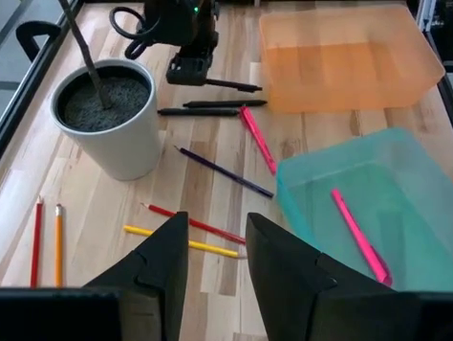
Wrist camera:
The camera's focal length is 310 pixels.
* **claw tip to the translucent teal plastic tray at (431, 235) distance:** 0.417 m.
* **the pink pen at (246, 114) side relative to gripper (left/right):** Right.
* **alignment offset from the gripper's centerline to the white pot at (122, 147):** Left 0.101 m and down 0.047 m.
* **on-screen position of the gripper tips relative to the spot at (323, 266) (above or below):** Above.
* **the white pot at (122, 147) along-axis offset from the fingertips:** 0.282 m.
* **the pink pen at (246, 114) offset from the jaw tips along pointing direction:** 0.424 m.
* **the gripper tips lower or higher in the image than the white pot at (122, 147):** Lower.
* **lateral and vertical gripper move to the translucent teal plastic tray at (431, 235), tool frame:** Right 0.296 m and down 0.154 m.
